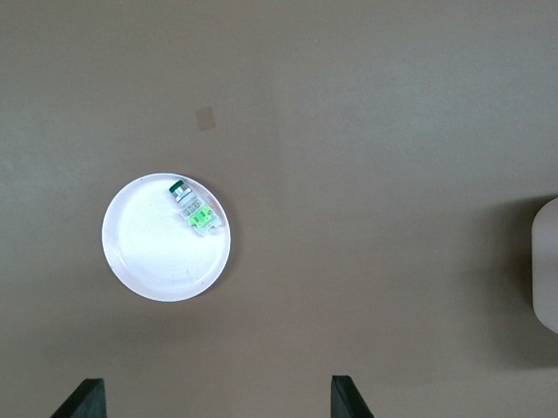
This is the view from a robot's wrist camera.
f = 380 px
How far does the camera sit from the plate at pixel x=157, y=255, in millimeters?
Estimated at 564 mm.
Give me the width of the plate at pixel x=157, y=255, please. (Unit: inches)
Maybe 7 in.
